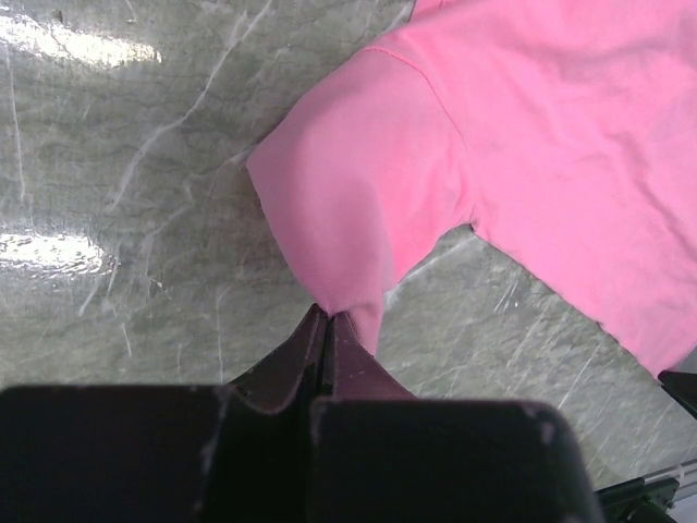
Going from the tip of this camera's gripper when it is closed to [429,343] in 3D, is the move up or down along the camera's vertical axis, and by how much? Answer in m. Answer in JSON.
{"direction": "down", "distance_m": 0.041}

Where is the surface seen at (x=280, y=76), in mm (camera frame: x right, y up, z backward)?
(-33, 93, -210)

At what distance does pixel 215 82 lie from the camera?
199mm

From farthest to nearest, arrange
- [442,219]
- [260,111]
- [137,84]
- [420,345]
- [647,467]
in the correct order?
[647,467] > [420,345] > [442,219] > [260,111] > [137,84]

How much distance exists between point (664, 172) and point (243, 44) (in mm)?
340

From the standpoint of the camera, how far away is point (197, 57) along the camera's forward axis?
19.2 cm

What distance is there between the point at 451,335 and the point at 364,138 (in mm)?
174

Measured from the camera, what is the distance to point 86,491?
0.029 m

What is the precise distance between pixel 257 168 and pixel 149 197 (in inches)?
2.11

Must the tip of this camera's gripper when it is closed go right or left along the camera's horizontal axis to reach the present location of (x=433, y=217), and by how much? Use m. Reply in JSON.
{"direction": "right", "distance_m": 0.058}

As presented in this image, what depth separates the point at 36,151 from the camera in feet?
0.589

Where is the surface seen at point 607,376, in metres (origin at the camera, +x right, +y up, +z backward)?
(0.271, -0.117, -0.440)

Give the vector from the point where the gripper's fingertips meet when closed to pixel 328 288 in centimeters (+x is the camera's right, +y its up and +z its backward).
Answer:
(-0.1, 0.9, 0.0)

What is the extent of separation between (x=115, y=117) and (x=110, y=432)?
19.3 centimetres

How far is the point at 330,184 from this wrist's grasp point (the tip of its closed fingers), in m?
0.065

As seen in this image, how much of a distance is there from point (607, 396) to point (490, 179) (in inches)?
12.72

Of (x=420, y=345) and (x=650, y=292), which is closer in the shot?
(x=420, y=345)

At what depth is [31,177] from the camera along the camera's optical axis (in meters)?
0.182

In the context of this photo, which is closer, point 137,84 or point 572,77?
point 137,84

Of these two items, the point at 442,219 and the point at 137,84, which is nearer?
the point at 137,84

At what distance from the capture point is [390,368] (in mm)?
307

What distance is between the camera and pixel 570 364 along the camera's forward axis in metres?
0.403

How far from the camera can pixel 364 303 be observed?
0.485ft

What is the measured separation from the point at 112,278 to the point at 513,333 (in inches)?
11.63

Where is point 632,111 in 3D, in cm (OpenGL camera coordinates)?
(20.4, 10.9, -30.1)

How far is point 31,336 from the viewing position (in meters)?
0.203

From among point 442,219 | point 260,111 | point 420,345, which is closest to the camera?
point 260,111
